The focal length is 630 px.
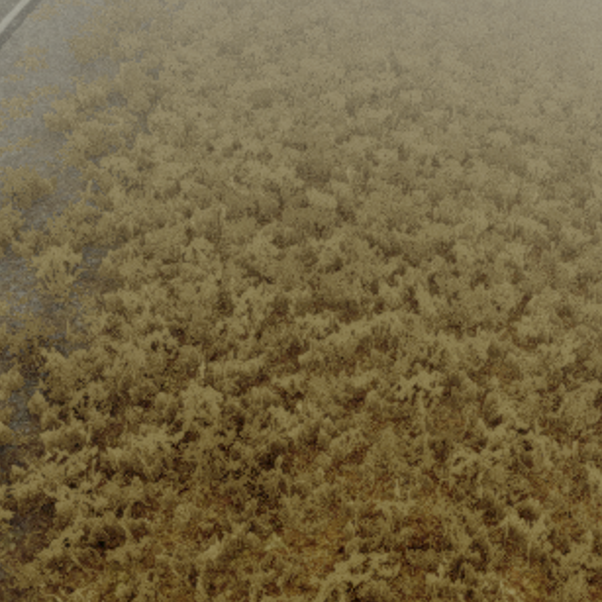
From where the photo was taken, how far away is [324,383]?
7.83 metres

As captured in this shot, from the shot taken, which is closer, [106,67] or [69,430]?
[69,430]

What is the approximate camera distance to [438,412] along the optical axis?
7902 millimetres

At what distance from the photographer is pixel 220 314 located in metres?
9.05

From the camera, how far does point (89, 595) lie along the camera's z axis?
658 centimetres

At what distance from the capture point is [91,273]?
994cm

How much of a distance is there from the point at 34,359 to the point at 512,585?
19.2 feet

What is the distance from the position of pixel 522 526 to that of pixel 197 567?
330cm

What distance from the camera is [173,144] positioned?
41.6 feet

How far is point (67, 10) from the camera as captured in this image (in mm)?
17717

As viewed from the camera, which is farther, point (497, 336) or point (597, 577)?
point (497, 336)

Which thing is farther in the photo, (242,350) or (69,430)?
(242,350)

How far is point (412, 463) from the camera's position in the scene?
747 centimetres

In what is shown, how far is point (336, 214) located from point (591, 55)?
11022mm

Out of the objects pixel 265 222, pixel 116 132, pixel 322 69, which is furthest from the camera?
pixel 322 69

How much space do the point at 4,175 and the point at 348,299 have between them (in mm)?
6374

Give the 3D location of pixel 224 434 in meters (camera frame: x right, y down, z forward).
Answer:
(-0.84, 1.57, 7.90)

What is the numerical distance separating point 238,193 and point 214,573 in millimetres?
6713

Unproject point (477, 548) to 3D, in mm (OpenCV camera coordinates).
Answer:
(1931, 2662, 6665)

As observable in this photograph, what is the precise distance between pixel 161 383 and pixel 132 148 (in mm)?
5970

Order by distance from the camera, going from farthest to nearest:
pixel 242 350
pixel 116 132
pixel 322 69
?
1. pixel 322 69
2. pixel 116 132
3. pixel 242 350

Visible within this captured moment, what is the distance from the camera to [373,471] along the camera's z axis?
288 inches

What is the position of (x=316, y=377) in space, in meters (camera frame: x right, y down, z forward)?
(0.24, 0.90, 7.69)
